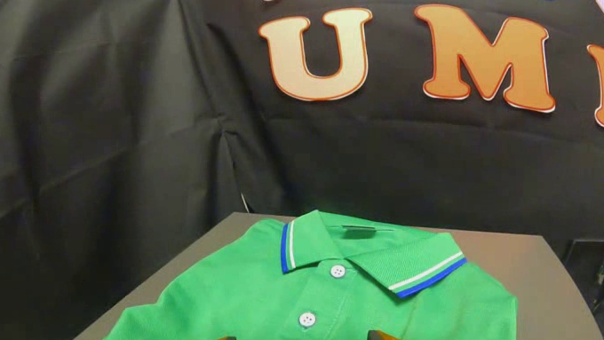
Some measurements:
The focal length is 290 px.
> I'd like the distance from the camera to the grey table at [544, 315]. Give it in centimeters. Digits only.
14.9
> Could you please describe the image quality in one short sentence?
The image is fairly bright but a little soft and grainy.
> What depth would a depth sensor at the camera report for the spot at [145, 227] (centimeters)? Digits only.
77.9
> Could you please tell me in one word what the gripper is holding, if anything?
Nothing
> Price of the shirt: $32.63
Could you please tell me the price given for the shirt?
It is $32.63.
> Need depth of the spot at [300, 115] from the camera. Give it in centimeters. Digits only.
90.6
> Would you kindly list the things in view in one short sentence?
There is a green polo shirt on a table, with a black sheet behind it bearing large orange letters.
